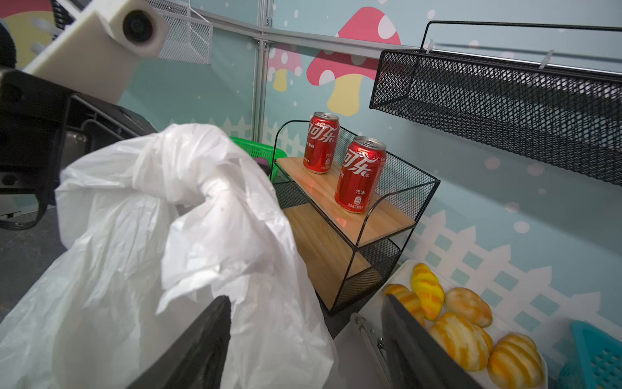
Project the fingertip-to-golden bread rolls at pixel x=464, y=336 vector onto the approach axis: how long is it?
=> 6.0 inches.
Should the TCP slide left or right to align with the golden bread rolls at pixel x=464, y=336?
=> Right.
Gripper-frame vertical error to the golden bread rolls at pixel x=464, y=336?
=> Down 11.2 inches.
